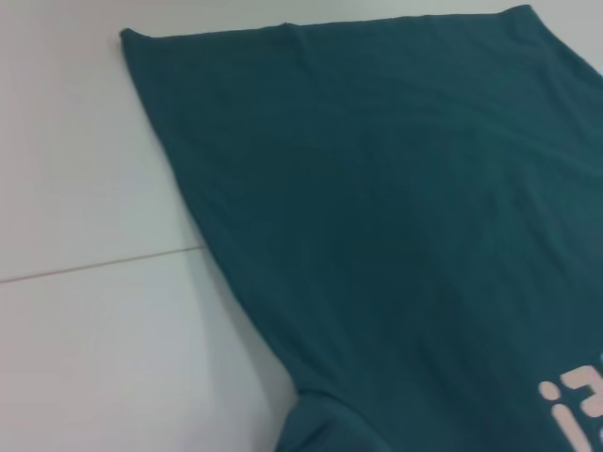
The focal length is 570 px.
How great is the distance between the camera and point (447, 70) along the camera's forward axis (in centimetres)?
64.1

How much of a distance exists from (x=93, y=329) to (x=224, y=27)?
1.308ft

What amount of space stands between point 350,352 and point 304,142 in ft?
0.710

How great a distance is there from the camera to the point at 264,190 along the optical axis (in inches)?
18.44

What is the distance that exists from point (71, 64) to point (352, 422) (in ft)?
1.368

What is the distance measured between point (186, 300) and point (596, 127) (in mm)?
472

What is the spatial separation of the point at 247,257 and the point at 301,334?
0.074 m

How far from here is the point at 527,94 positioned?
63.0 centimetres

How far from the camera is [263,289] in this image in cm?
40.1

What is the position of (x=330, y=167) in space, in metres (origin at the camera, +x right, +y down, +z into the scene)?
(0.030, -0.055, 0.502)

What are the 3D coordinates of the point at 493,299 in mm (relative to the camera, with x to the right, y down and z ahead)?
(146, 52, 426)

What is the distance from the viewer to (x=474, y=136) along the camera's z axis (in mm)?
564

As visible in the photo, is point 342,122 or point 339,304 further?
point 342,122

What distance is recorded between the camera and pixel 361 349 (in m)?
0.378

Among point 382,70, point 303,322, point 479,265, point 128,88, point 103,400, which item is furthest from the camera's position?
point 382,70

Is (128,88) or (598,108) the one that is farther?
(598,108)

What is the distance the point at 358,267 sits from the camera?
42.8 centimetres

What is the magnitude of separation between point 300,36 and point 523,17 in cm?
31.3

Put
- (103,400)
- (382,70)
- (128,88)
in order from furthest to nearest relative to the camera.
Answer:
(382,70), (128,88), (103,400)

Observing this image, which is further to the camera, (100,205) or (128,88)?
(128,88)

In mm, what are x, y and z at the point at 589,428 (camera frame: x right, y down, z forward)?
(186, 126, 366)

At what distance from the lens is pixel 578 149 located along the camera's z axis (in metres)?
0.573

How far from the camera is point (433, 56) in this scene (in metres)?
0.659
